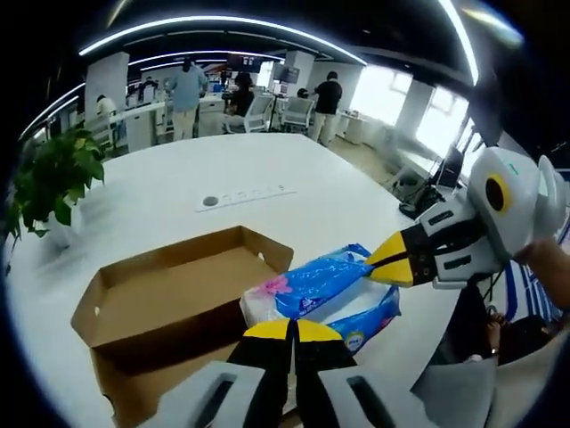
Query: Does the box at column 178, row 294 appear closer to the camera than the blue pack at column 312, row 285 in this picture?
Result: Nope
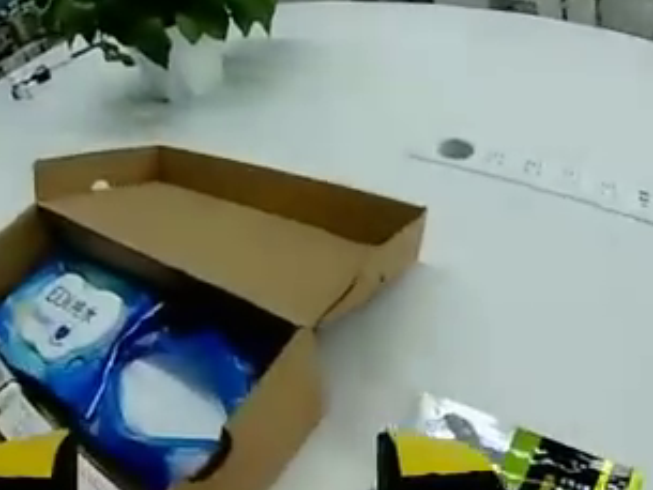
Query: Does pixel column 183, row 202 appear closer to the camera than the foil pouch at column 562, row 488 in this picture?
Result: Nope
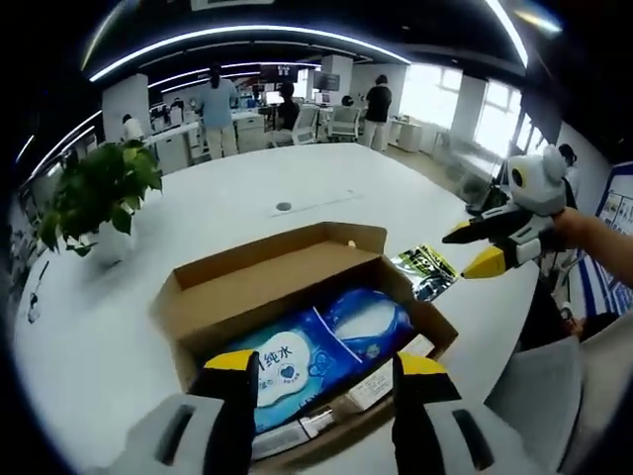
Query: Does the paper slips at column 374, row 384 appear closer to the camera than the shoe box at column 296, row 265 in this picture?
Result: Yep
